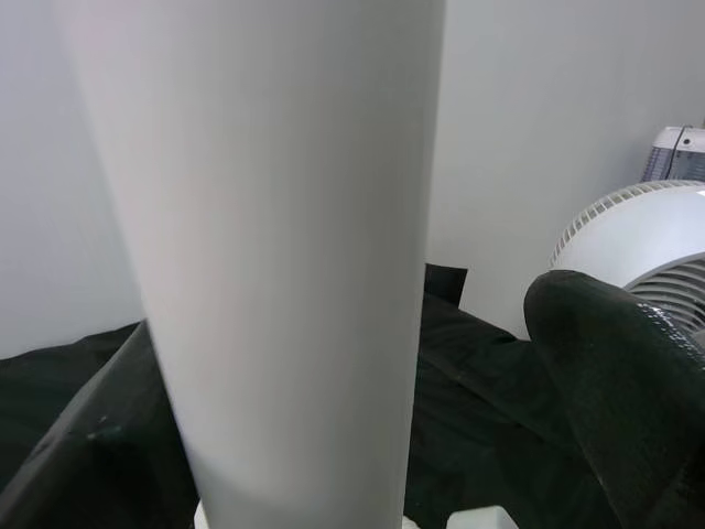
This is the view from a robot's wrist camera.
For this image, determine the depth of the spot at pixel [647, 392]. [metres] about 0.063 m
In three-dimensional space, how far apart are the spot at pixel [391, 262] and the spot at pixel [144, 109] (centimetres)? about 3.2 cm
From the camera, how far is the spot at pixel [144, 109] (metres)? about 0.045 m
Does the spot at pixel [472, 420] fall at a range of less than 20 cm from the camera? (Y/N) N
